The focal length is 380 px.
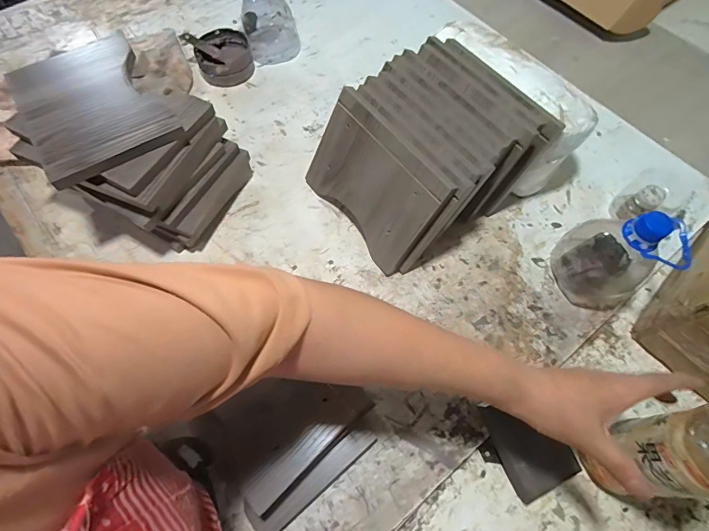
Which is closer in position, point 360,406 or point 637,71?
point 360,406

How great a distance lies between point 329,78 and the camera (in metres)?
0.671

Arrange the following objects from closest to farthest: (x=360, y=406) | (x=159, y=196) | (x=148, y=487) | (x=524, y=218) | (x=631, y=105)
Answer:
(x=148, y=487)
(x=360, y=406)
(x=159, y=196)
(x=524, y=218)
(x=631, y=105)

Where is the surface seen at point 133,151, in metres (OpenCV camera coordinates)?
(-0.246, -0.127, 0.429)

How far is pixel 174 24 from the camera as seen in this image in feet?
2.478

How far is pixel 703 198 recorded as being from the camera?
1.883 ft

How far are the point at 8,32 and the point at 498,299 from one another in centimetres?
101.1

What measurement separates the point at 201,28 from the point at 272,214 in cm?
47.5

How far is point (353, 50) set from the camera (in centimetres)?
70.0

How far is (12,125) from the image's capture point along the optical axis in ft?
1.499

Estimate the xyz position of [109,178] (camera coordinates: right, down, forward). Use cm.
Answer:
(-27.3, -9.7, 42.7)

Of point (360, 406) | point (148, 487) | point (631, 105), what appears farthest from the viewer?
point (631, 105)

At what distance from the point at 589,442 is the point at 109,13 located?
3.425 ft

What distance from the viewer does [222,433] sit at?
37.9 centimetres

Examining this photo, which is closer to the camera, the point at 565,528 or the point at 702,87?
the point at 565,528

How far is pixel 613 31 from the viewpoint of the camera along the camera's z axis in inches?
27.91

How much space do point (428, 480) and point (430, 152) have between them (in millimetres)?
356

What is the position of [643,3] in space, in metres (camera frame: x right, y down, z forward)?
(0.509, -0.461, 0.677)

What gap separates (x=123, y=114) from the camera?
1.464ft

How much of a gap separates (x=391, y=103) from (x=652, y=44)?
618 mm

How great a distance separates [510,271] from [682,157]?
380mm

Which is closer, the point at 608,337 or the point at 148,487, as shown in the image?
the point at 148,487

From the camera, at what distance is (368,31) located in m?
0.723
